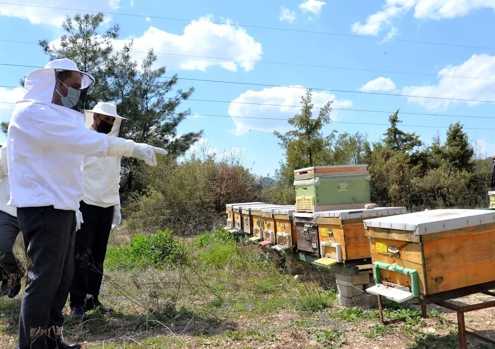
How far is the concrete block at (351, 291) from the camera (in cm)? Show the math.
Edge pixels: (337, 289), (363, 291)
Real span ~ 27.5 cm
Span in pixels = sqrt((363 - 337)**2 + (291 - 289)**2) = 26 px
Focal length ~ 380 px
Depth = focal length * real span / span in pixels = 380 * 27.5 / 26 = 401.9 cm
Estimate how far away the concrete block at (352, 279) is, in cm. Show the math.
Edge pixels: (335, 279), (369, 279)
Real span ~ 35.8 cm
Span in pixels = 369 - 335 = 34 px
Depth = focal length * real span / span in pixels = 380 * 35.8 / 34 = 400.1 cm
